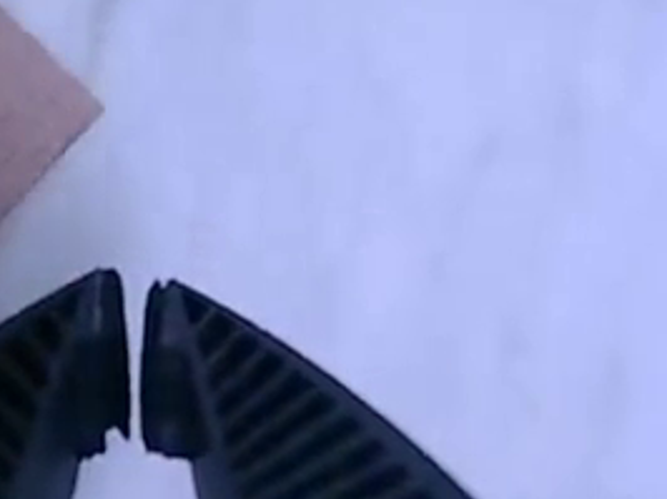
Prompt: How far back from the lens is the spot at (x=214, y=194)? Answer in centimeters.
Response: 14.1 cm

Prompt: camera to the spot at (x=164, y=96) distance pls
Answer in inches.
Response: 5.4 in

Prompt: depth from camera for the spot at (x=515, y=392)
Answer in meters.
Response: 0.158 m

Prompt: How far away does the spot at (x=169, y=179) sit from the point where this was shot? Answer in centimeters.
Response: 13.9 cm

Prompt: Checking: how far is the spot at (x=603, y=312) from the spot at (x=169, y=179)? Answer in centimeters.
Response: 6.3 cm

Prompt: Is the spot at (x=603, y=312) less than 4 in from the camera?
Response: no

